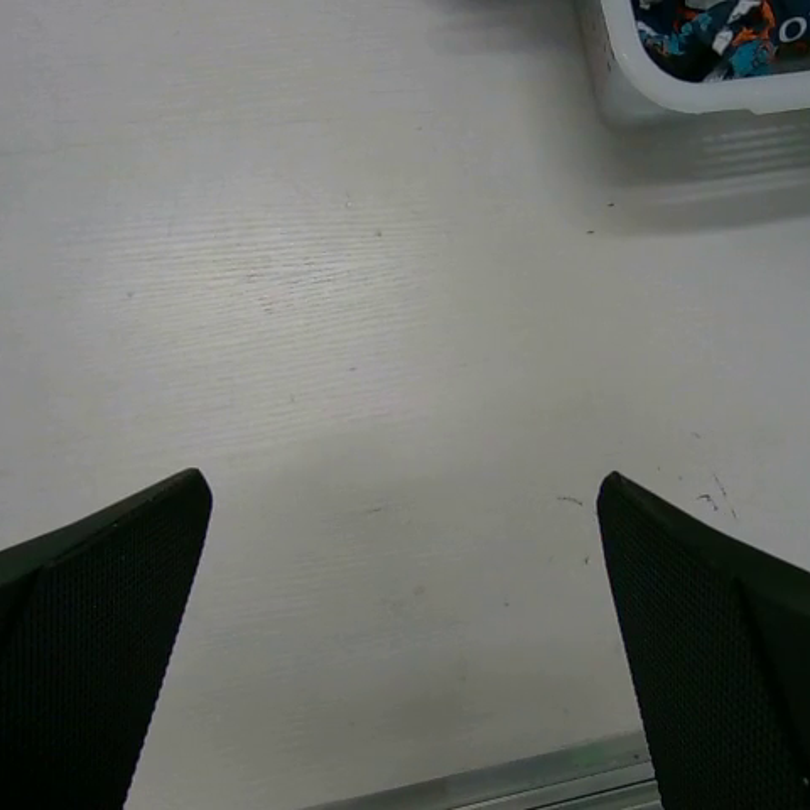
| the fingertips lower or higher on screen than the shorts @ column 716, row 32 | lower |
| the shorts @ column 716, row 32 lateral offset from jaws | right: 6 in |
